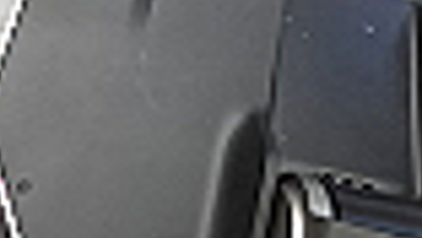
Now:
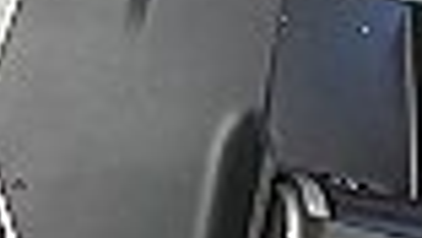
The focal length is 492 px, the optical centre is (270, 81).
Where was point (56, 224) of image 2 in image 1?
[62, 223]
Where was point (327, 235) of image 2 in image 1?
[332, 235]
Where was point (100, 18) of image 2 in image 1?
[105, 18]
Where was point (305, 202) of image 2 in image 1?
[310, 203]
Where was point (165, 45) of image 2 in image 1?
[169, 45]
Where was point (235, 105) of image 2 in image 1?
[239, 105]
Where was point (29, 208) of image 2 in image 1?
[35, 210]
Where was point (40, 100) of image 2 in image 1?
[45, 99]
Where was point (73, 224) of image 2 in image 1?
[78, 223]
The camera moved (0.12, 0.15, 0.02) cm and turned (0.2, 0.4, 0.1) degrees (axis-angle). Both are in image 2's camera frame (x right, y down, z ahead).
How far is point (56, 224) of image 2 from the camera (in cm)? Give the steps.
In image 1: (62, 223)
Lens distortion: small
Corrected for the turn = (62, 223) rotated by (-0.2, -0.4, -0.1) degrees = (58, 226)
Parallax in x = 58 - 56 = 2 px, too small to triangulate
Estimated depth: about 36.4 cm
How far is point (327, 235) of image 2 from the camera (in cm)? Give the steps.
In image 1: (332, 235)
Lens distortion: small
Corrected for the turn = (332, 235) rotated by (-0.2, -0.4, -0.1) degrees = (329, 237)
Parallax in x = 329 - 327 = 2 px, too small to triangulate
Estimated depth: about 33.5 cm
